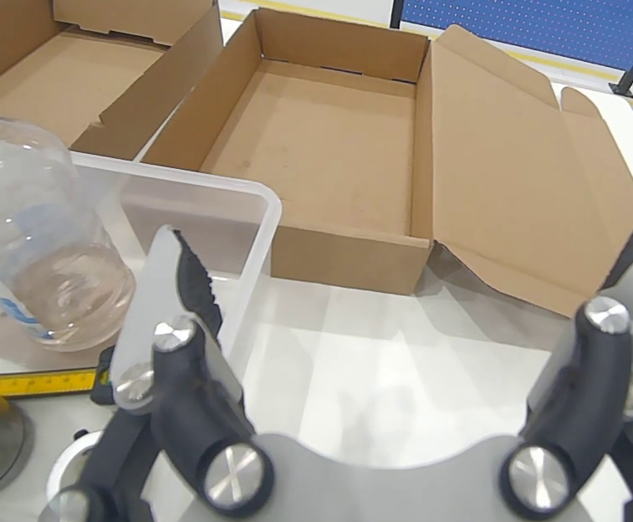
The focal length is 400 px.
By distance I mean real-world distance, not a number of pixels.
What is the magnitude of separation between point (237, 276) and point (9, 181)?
0.159 metres

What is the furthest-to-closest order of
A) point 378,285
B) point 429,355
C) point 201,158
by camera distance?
point 201,158
point 378,285
point 429,355

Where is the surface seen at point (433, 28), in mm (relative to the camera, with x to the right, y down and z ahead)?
(677, -1375, 2142)

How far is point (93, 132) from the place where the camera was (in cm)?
33.0

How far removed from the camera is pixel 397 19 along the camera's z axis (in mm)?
2142

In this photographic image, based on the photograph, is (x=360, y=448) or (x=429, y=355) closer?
(x=360, y=448)

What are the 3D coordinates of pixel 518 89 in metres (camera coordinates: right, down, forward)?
(0.255, -0.217, 0.450)

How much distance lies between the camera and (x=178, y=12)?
18.59 inches

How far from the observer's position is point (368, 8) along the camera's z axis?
2.161 m

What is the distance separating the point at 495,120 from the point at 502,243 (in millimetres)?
174

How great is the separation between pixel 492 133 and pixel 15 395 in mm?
415

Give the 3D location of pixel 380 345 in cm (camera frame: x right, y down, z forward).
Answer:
(4.7, 6.1, 29.6)

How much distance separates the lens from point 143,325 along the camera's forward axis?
9.5 centimetres

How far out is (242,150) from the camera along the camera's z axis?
15.92 inches

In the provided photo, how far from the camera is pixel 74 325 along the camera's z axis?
0.866 feet

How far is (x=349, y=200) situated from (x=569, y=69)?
252.3cm

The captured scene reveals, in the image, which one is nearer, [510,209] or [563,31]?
[510,209]

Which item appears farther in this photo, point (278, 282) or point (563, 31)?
point (563, 31)

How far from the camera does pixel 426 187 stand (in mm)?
315

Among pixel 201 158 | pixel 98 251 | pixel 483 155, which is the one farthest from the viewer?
pixel 201 158

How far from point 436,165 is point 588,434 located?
0.275 metres

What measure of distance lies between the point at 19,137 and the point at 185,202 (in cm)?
9.0

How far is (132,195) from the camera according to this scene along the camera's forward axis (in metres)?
0.270
